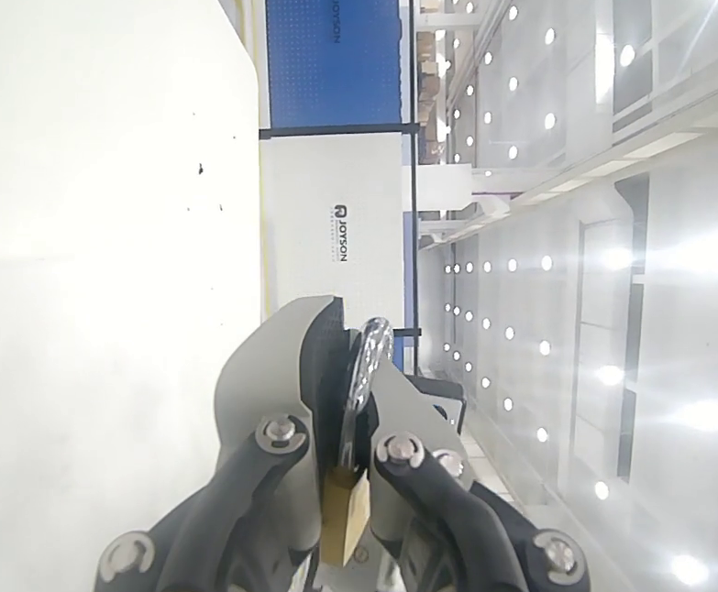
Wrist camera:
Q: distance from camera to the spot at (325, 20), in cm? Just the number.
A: 289.5
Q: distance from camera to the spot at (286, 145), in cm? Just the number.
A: 298.4
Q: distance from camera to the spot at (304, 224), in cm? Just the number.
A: 302.9
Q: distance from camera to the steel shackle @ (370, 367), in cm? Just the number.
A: 11.2
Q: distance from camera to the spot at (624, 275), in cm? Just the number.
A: 495.5
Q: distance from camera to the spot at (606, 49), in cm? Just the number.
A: 474.5
